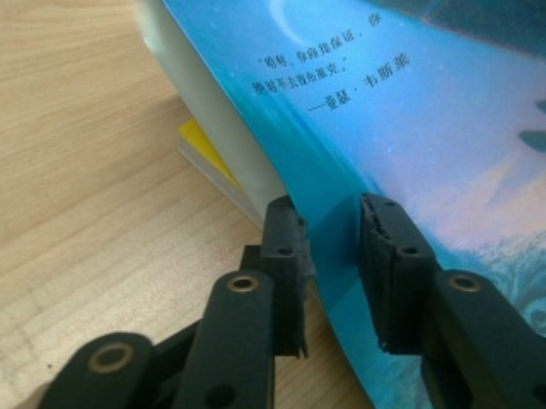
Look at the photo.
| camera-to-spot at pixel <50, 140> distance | 16.2 cm. |
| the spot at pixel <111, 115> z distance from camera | 17.1 cm. |
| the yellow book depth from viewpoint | 15.2 cm. |
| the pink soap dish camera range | No pink soap dish in this image. |
